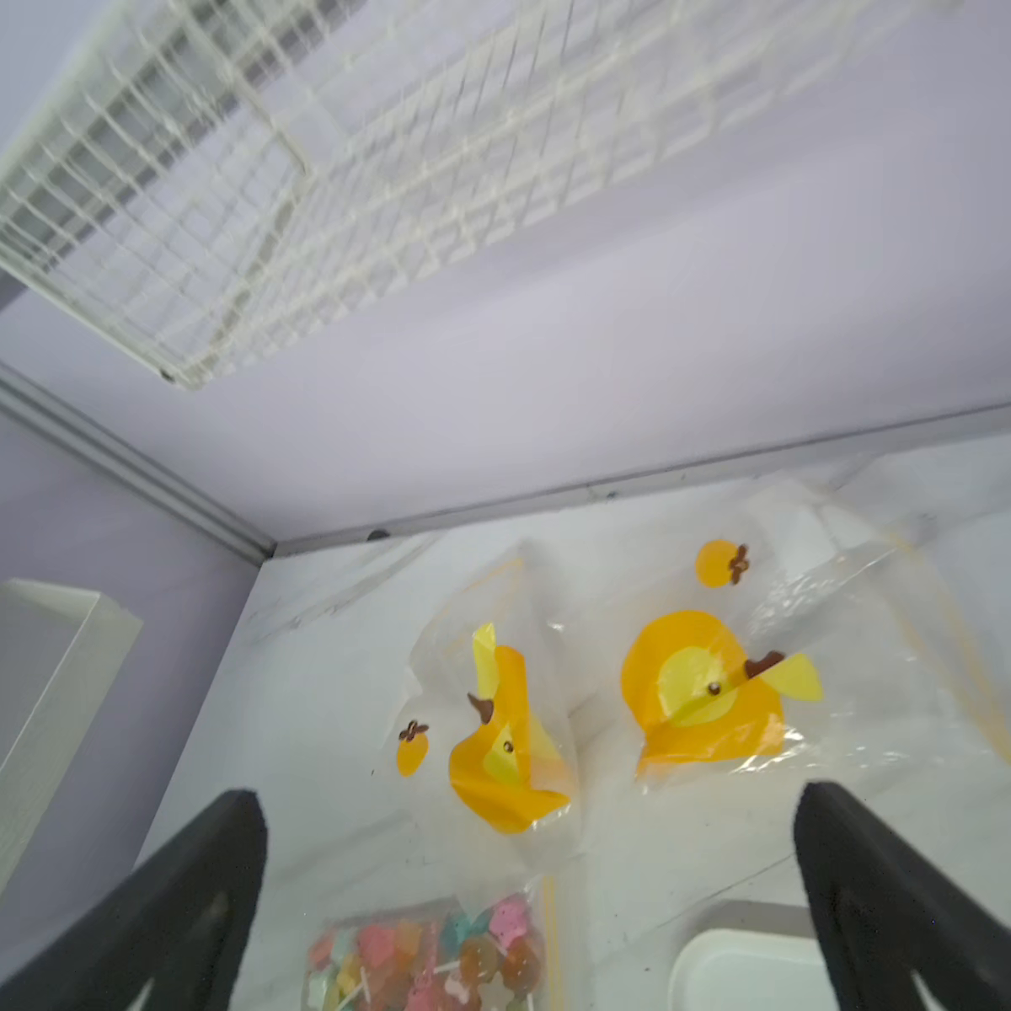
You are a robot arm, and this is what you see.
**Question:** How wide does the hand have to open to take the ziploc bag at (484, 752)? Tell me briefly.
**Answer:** Roughly 12 cm.

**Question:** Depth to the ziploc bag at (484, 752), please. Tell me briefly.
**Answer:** The ziploc bag at (484, 752) sits about 38 cm away.

